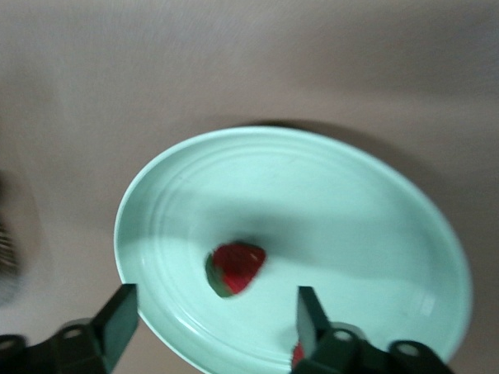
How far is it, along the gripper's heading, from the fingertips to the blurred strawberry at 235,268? The blurred strawberry at 235,268 is 2.3 centimeters ahead.
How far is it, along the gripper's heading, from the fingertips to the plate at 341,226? The plate at 341,226 is 1.8 centimeters ahead.
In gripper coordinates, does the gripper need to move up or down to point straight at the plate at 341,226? Move up.
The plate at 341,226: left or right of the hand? My answer: right.
